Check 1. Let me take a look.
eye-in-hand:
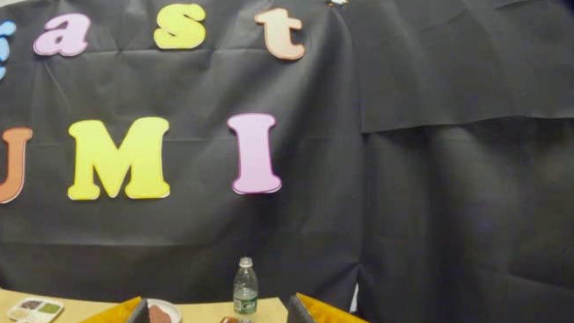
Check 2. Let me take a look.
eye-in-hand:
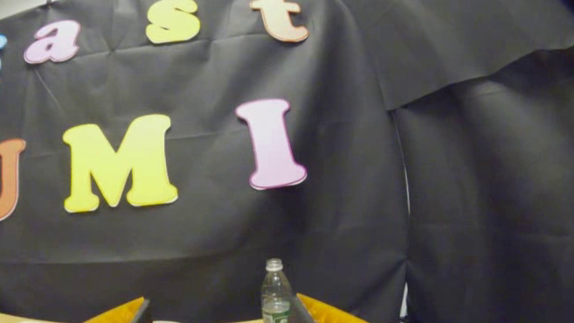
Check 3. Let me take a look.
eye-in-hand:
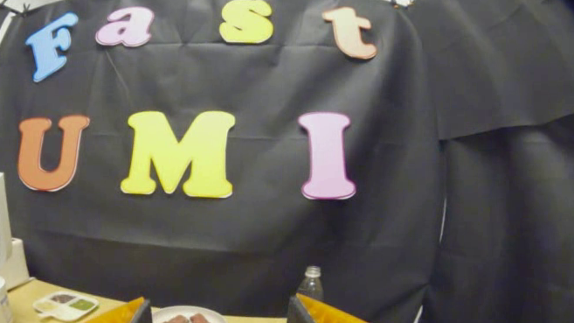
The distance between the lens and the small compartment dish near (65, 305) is 48.8 centimetres.
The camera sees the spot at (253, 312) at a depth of 78.6 centimetres.
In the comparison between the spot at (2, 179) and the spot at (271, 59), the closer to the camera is the spot at (2, 179).
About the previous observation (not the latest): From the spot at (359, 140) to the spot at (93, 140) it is 84.8 centimetres.
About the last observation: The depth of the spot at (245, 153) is 87.7 centimetres.
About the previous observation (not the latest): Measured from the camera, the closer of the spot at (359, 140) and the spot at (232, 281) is the spot at (232, 281).
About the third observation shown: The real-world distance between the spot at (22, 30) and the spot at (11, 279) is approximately 118.8 centimetres.
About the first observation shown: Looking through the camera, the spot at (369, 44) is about 103.2 centimetres away.
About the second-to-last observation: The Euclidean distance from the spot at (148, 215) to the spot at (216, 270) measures 26.6 centimetres.
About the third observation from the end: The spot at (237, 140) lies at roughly 95.2 centimetres from the camera.
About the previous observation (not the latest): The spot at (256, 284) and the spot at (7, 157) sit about 94.2 centimetres from each other.
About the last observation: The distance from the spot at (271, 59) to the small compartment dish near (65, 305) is 109.7 centimetres.
